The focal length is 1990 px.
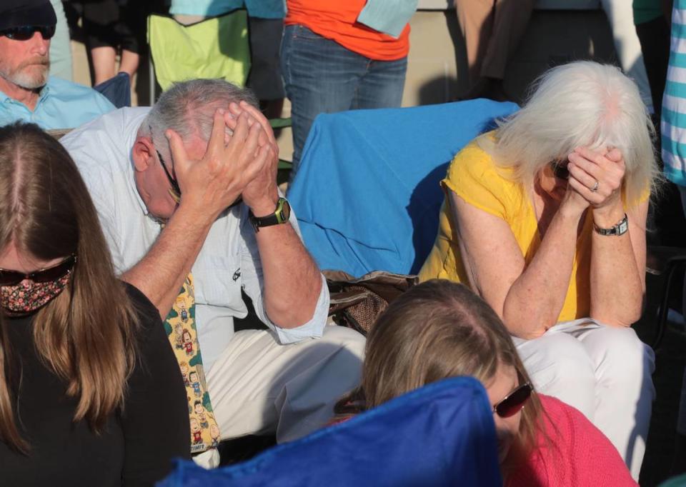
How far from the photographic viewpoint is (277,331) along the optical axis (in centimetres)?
608

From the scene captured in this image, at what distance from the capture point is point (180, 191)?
5453mm

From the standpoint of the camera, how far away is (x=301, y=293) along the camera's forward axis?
19.4ft

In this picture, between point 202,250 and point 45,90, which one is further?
point 45,90

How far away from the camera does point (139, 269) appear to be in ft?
17.0

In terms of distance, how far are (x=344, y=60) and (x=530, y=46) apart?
4573 mm

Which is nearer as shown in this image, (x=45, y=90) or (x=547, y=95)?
(x=547, y=95)

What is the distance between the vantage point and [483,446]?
3.21 meters

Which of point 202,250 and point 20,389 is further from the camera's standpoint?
point 202,250

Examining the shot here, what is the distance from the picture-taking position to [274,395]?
594 centimetres

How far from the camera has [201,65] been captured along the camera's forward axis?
1194cm

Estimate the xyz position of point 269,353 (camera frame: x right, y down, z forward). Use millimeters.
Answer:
(-228, 340, 6125)

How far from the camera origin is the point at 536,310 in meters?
6.05

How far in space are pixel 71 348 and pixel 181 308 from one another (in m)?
1.21

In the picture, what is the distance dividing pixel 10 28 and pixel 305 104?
5.12ft

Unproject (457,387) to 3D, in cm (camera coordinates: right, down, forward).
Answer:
(18, 23, 311)

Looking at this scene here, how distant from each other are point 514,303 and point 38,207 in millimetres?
2314

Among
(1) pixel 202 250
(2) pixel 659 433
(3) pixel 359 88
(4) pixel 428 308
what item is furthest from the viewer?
(3) pixel 359 88

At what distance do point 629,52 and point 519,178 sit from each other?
451 centimetres

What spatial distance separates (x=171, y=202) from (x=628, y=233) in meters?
1.55

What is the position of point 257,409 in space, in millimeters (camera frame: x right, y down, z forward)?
(-255, 496, 5934)

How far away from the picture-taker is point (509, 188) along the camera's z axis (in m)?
6.33

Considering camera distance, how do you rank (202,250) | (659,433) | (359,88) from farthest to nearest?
(359,88) > (659,433) > (202,250)
